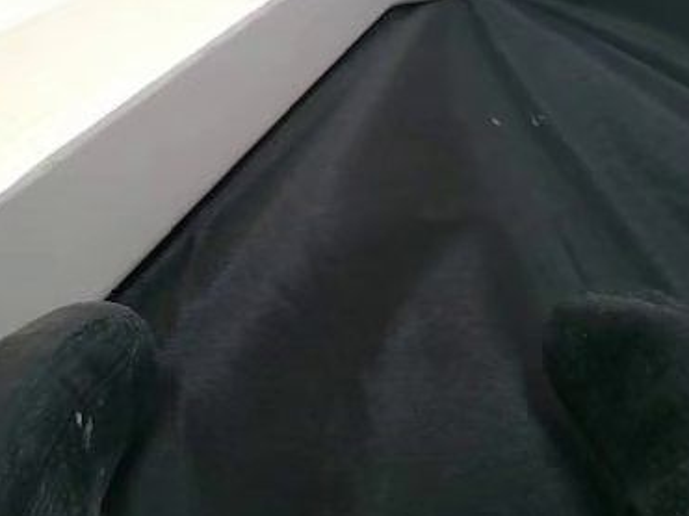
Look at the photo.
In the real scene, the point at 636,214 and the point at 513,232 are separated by 2.6 cm, point to point.
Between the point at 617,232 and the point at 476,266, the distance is 3.0 cm.
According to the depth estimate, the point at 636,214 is 15.1 cm from the camera.
